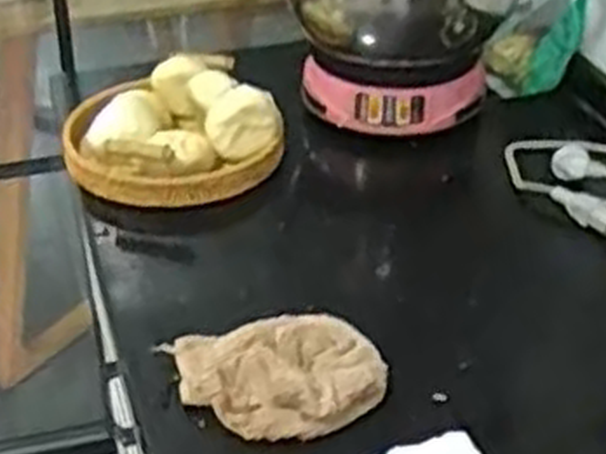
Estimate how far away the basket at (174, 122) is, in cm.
107.5
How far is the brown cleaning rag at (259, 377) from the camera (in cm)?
80.9
